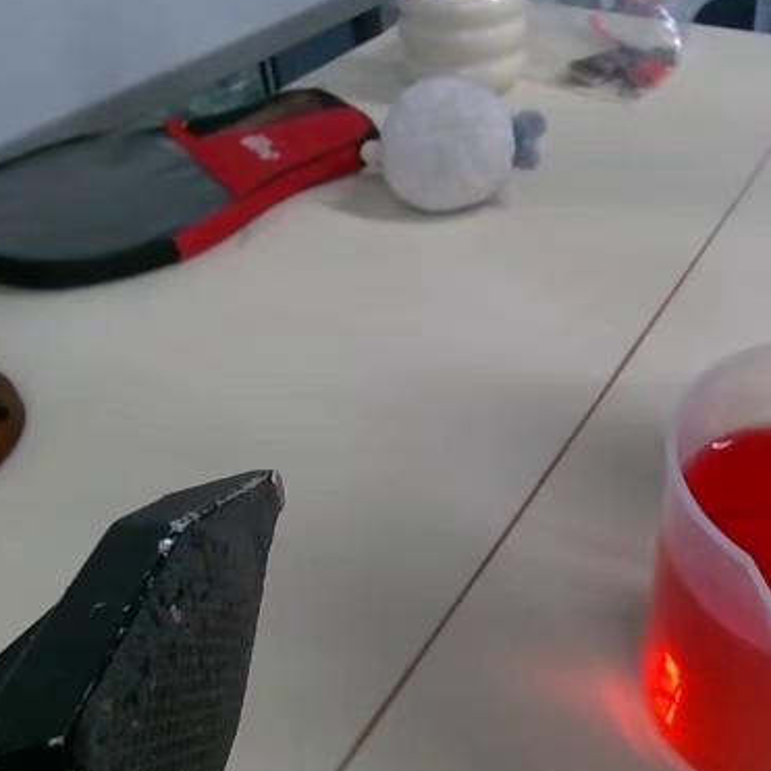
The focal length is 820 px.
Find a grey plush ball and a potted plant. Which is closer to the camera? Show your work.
Grey plush ball: pixel (445, 144), depth ≈ 45.2 cm
Potted plant: pixel (462, 19), depth ≈ 56.1 cm
Depths: 45.2 < 56.1
Closer to the camera: grey plush ball
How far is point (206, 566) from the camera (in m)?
0.078
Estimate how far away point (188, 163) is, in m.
0.505
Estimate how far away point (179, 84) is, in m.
0.742
